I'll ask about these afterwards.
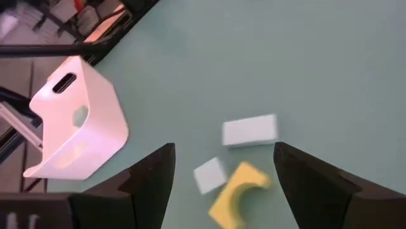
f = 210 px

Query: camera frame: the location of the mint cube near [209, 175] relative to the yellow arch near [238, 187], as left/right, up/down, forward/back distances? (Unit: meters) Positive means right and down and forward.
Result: [-0.027, -0.007, 0.016]
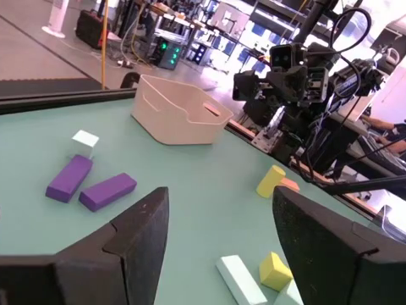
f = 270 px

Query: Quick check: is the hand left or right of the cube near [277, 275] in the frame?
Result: left
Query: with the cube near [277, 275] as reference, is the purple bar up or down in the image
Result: up
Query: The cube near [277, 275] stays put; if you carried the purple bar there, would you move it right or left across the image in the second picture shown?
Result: right
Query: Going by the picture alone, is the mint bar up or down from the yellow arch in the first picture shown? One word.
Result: up
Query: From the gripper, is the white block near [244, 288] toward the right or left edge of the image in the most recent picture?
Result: right
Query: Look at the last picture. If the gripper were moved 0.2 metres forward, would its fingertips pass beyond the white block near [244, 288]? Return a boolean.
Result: True
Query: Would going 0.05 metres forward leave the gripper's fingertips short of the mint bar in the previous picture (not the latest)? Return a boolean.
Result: True
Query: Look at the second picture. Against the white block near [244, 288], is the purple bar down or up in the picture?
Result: up
